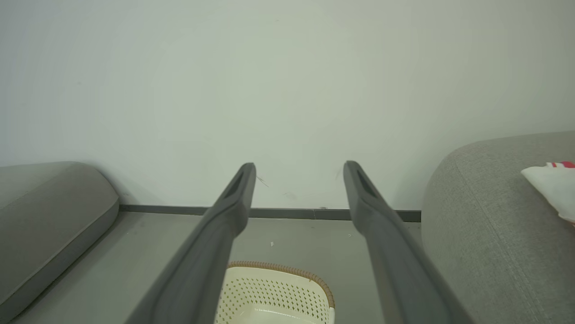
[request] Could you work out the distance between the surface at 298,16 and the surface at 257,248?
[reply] Around 65.6 centimeters
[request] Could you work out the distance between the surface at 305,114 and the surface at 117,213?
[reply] Around 100.6 centimeters
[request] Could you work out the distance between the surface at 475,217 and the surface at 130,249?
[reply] Around 107.9 centimeters
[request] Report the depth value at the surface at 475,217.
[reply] Around 28.2 centimeters
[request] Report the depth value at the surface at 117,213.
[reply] Around 100.3 centimeters
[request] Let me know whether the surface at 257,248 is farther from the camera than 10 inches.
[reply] Yes
